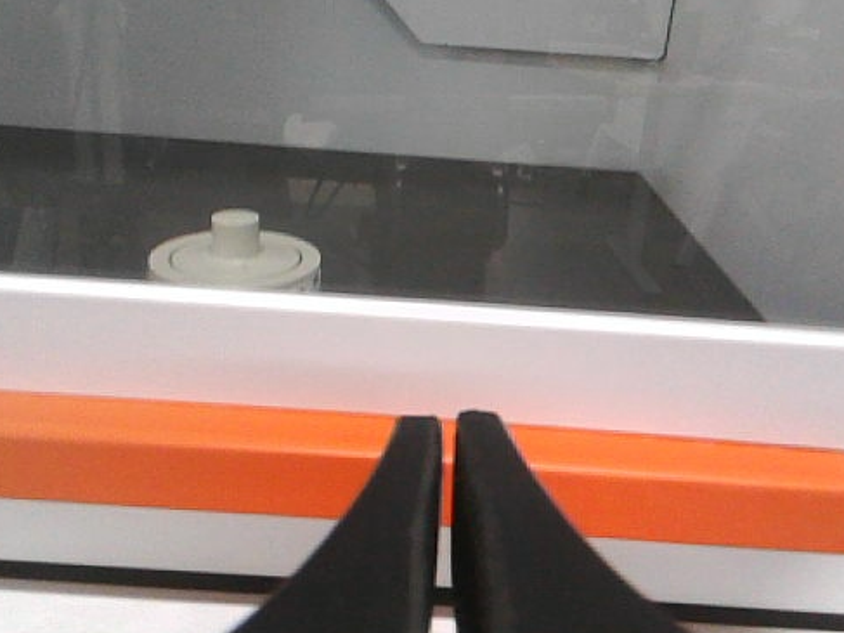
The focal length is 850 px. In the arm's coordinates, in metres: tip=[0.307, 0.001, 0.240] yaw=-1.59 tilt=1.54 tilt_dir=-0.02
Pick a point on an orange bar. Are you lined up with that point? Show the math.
Orange bar: at (151, 451)
Where the gripper would land, going straight down: below the picture
Offset right in the picture ≈ -0.083 m
Offset up in the picture ≈ 0.111 m
Picture right, in the arm's axes = (cos(yaw), sin(yaw)) = (cos(-1.59), sin(-1.59)) = (-0.019, -1.000)
Picture up, in the arm's axes = (-sin(yaw), cos(yaw)) = (1.000, -0.019)
Move = offset right · picture right + offset up · picture up = -0.083 · (-0.019, -1.000) + 0.111 · (1.000, -0.019) = (0.113, 0.081) m
New position = tip + move = (0.307, 0.001) + (0.113, 0.081) = (0.420, 0.082) m
Length of the move = √(0.113² + 0.081²) = 0.139 m
Lined up (within 0.02 m)? 0.139 ≥ 0.02, so no
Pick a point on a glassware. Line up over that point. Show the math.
Glassware: at (233, 252)
Where the gripper would land, going straight down: below the picture
Offset right in the picture ≈ -0.095 m
Offset up in the picture ≈ 0.268 m
Picture right, in the arm's axes = (cos(yaw), sin(yaw)) = (cos(-1.59), sin(-1.59)) = (-0.019, -1.000)
Picture up, in the arm's axes = (-sin(yaw), cos(yaw)) = (1.000, -0.019)
Move = offset right · picture right + offset up · picture up = -0.095 · (-0.019, -1.000) + 0.268 · (1.000, -0.019) = (0.270, 0.090) m
New position = tip + move = (0.307, 0.001) + (0.270, 0.090) = (0.577, 0.091) m
Length of the move = √(0.270² + 0.090²) = 0.285 m
Lined up before moving (within 0.02 m)? 0.285 ≥ 0.02, so no
